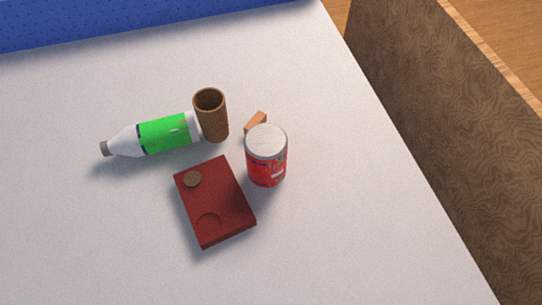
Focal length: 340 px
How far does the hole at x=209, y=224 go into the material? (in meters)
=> Approximately 0.005 m
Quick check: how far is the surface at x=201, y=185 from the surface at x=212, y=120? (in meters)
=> Approximately 0.119 m
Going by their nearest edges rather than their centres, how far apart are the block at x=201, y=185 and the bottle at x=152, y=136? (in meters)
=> Approximately 0.051 m
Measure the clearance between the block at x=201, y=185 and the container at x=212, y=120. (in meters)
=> Approximately 0.043 m
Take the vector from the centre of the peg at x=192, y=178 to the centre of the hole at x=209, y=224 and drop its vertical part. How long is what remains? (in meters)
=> Approximately 0.091 m
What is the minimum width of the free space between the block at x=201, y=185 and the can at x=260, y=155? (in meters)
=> Approximately 0.025 m
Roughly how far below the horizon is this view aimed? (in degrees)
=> Approximately 58 deg
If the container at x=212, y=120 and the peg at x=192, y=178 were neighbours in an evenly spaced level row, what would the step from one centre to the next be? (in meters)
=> Approximately 0.126 m
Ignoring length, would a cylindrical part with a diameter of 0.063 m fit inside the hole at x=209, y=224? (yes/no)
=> No
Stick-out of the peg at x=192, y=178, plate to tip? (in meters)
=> Approximately 0.007 m
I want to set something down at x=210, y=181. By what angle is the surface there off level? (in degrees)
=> Approximately 0 deg
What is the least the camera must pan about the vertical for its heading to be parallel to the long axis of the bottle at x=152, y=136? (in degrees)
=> Approximately 72 deg
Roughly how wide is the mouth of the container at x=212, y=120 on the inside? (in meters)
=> Approximately 0.052 m
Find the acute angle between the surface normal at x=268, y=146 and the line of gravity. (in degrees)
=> Approximately 0 deg
